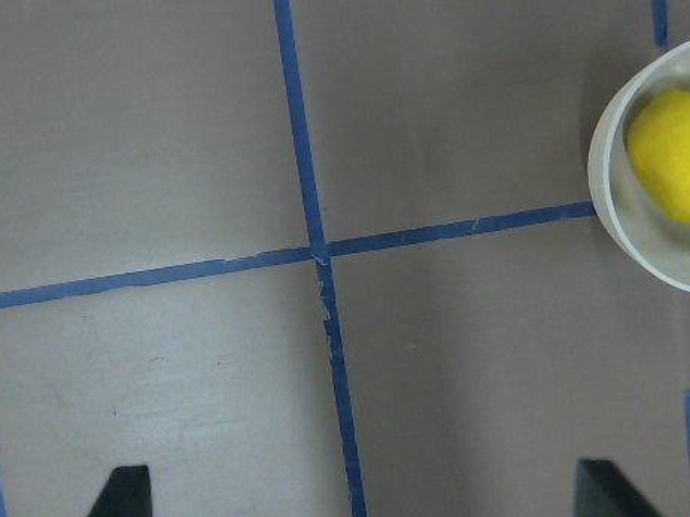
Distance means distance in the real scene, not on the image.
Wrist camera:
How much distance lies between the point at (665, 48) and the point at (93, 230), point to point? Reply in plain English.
Going straight from the point at (665, 48) to the point at (93, 230) covers 394 millimeters.

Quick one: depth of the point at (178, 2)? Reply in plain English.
Looking through the camera, the point at (178, 2) is about 424 millimeters away.

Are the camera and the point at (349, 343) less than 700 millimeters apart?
yes

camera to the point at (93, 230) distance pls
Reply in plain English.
From the lens, the point at (93, 230) is about 440 millimeters away.

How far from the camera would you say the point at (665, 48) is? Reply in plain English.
The scene depth at the point at (665, 48) is 459 millimeters.

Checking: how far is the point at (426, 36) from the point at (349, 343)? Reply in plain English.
In the real scene, the point at (426, 36) and the point at (349, 343) are separated by 209 millimeters, point to point.

